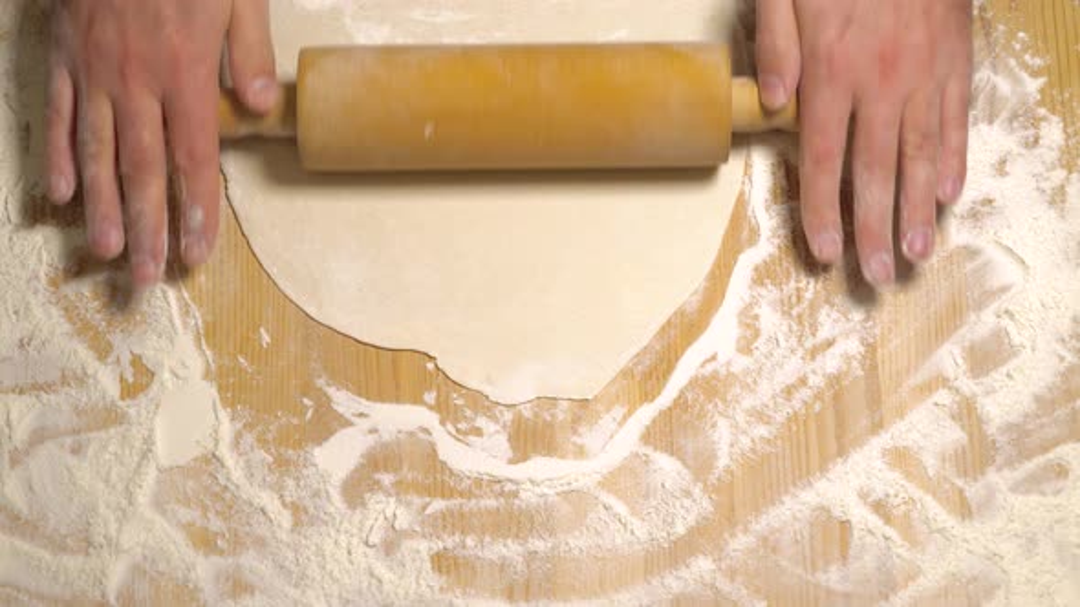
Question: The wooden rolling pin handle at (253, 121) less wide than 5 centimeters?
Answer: Yes.

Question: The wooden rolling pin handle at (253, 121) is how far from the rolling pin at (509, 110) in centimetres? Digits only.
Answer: 14.6

